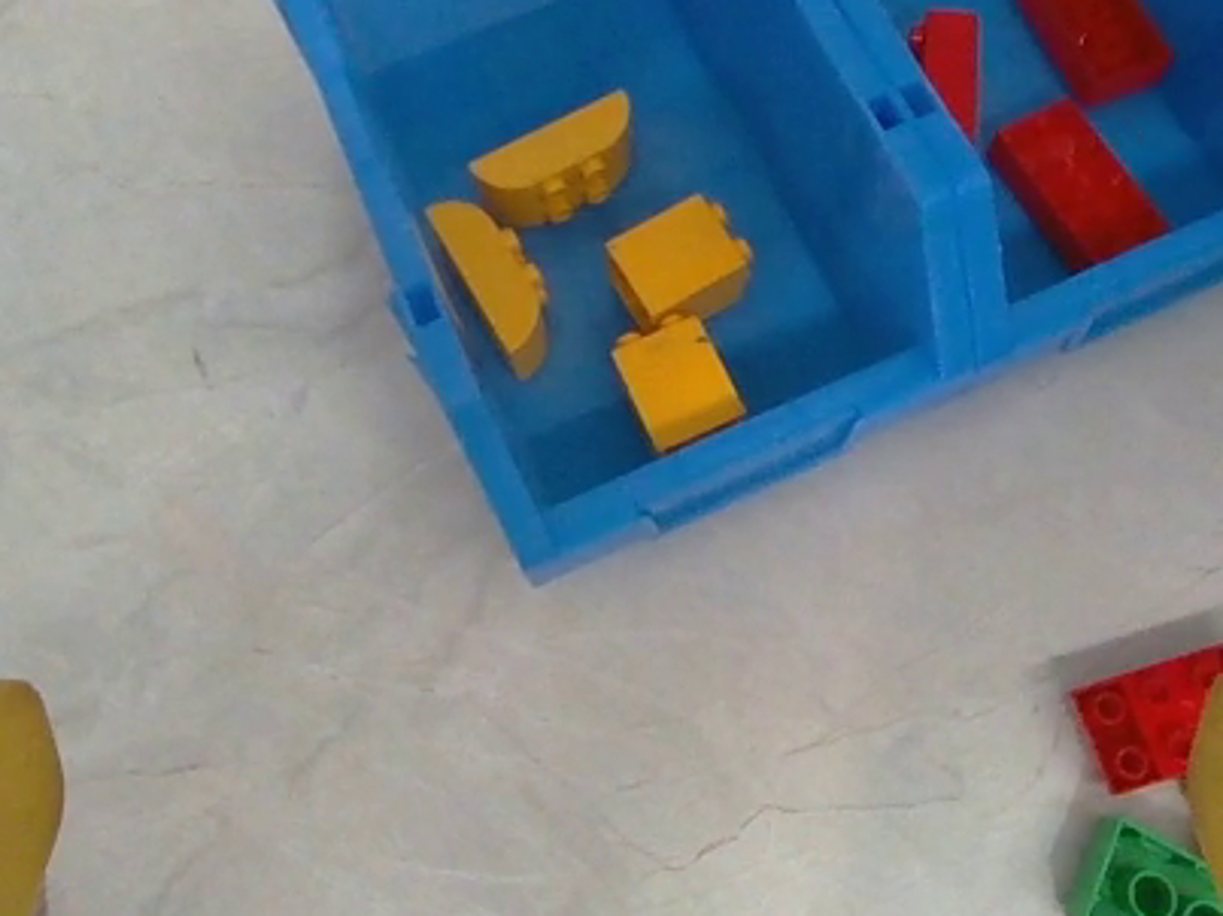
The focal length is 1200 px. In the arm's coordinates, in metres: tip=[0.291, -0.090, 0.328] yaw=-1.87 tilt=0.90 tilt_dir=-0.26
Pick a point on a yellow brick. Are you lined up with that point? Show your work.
Yellow brick: pixel (672, 371)
Where the gripper would land if lowered vertically: (664, 831)
Gap right in the picture ~ 0.007 m
Gap up in the picture ~ 0.138 m
Picture right, in the arm's axes = (cos(yaw), sin(yaw)) = (cos(-1.87), sin(-1.87)) = (-0.295, -0.956)
Picture up, in the arm's axes = (-sin(yaw), cos(yaw)) = (0.956, -0.295)
Move = gap right * picture right + gap up * picture up = 0.007 * (-0.295, -0.956) + 0.138 * (0.956, -0.295) = (0.130, -0.047) m
Target = tip + move = (0.291, -0.090) + (0.130, -0.047) = (0.421, -0.137) m
Distance to move = sqrt(0.130**2 + (-0.047)**2) = 0.138 m
Lined up (within 0.02 m)? 0.138 >= 0.02, so no
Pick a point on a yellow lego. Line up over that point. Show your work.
Yellow lego: pixel (678, 259)
Where the gripper would land if lowered vertically: (664, 831)
Gap right in the picture ~ 0.010 m
Gap up in the picture ~ 0.180 m
Picture right, in the arm's axes = (cos(yaw), sin(yaw)) = (cos(-1.87), sin(-1.87)) = (-0.295, -0.956)
Picture up, in the arm's axes = (-sin(yaw), cos(yaw)) = (0.956, -0.295)
Move = gap right * picture right + gap up * picture up = 0.010 * (-0.295, -0.956) + 0.180 * (0.956, -0.295) = (0.169, -0.063) m
Target = tip + move = (0.291, -0.090) + (0.169, -0.063) = (0.460, -0.153) m
Distance to move = sqrt(0.169**2 + (-0.063)**2) = 0.180 m
Lined up already (within 0.02 m)? 0.180 >= 0.02, so no
